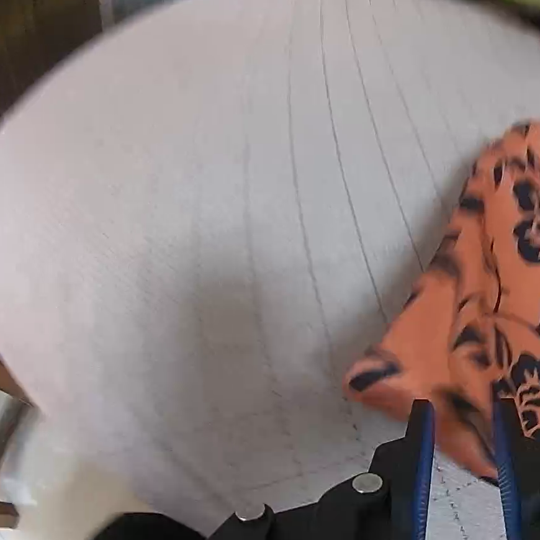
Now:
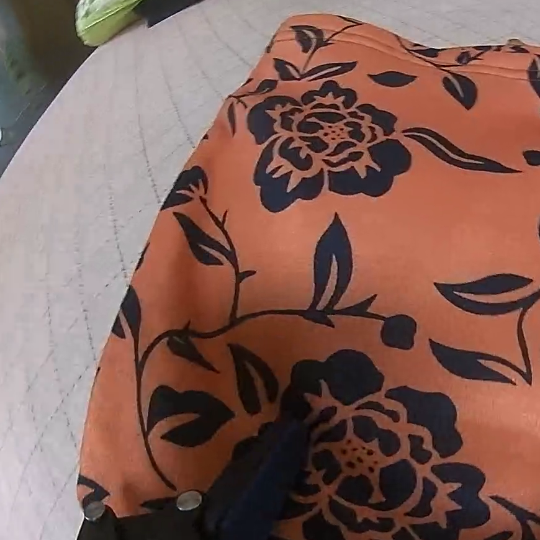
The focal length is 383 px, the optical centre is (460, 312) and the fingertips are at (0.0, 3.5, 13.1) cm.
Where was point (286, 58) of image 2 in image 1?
[535, 151]
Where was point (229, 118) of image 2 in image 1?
[494, 173]
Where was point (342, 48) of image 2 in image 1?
out of view
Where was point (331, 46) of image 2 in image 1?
out of view
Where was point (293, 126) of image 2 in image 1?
out of view
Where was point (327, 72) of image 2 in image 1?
out of view
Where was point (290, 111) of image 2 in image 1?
out of view
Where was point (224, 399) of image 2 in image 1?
[488, 352]
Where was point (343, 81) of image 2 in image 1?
out of view
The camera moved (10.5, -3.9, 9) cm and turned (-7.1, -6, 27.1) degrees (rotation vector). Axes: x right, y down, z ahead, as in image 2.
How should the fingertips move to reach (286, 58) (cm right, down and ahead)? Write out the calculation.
Match in image 1: (535, 151)
Lens distortion: too large to triangulate
Depth: about 14.9 cm
Right of the camera: about -8.9 cm
Down from the camera: about -13.0 cm
From the fingertips = (right, down, depth) - fingertips = (-8.9, -13.0, 14.9) - (0.0, 3.5, 13.1) = (-8.9, -16.5, 1.8) cm
Between the fingers? no
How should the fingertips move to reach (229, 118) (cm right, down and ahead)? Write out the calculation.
Match in image 1: (494, 173)
Lens distortion: too large to triangulate
Depth: about 13.6 cm
Right of the camera: about -10.7 cm
Down from the camera: about -9.0 cm
From the fingertips = (right, down, depth) - fingertips = (-10.7, -9.0, 13.6) - (0.0, 3.5, 13.1) = (-10.7, -12.5, 0.5) cm
Between the fingers? no
